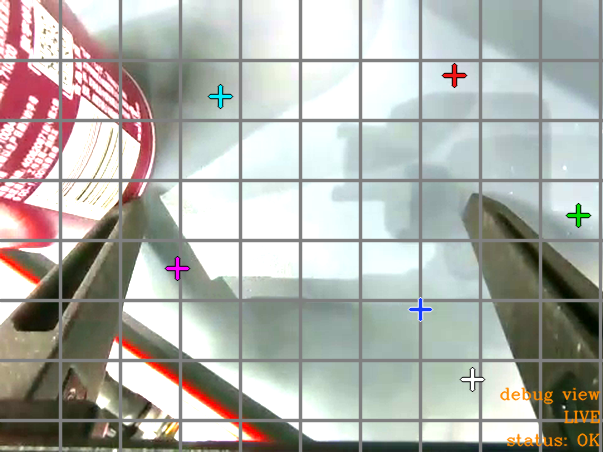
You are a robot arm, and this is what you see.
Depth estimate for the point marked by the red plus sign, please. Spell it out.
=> fourteen centimetres
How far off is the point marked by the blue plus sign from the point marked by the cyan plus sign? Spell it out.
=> nine centimetres
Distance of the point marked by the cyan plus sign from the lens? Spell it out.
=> thirteen centimetres
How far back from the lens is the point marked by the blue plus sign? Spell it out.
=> thirteen centimetres
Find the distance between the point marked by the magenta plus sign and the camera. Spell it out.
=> thirteen centimetres
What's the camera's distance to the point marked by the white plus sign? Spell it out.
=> thirteen centimetres
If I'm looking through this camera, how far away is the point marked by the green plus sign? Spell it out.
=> fourteen centimetres
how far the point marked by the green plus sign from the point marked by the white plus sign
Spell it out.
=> six centimetres
